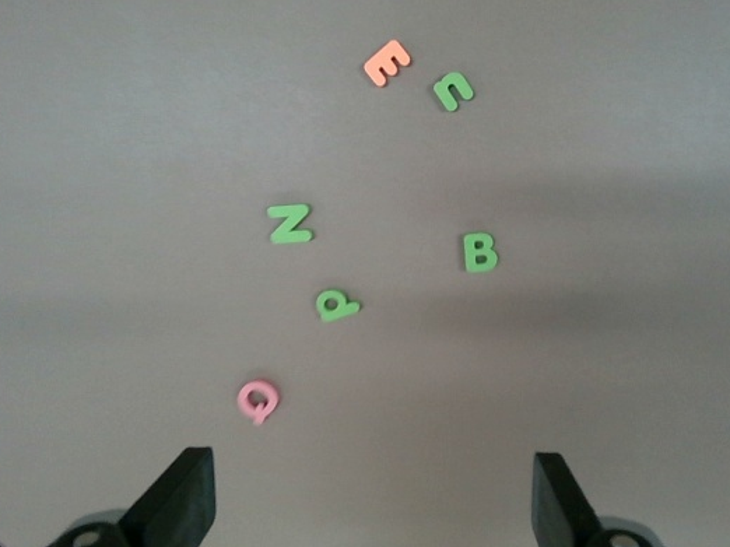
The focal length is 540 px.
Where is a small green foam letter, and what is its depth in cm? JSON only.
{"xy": [480, 256], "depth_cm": 43.9}
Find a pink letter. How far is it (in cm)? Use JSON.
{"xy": [393, 53], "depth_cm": 39.9}
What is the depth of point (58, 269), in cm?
43.7
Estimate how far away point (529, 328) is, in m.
0.46
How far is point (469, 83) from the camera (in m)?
0.41
